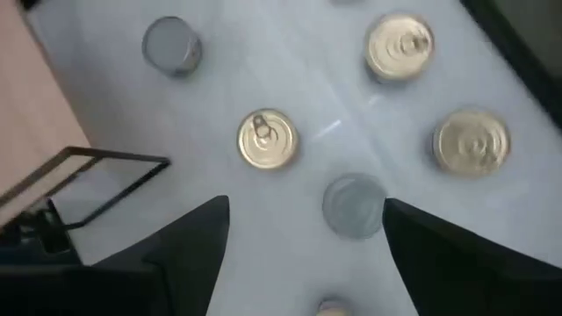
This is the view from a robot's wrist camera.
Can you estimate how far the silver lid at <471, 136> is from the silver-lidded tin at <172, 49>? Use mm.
435 mm
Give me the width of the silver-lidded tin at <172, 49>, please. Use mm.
94 mm
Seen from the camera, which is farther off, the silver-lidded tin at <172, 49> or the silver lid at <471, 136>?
the silver-lidded tin
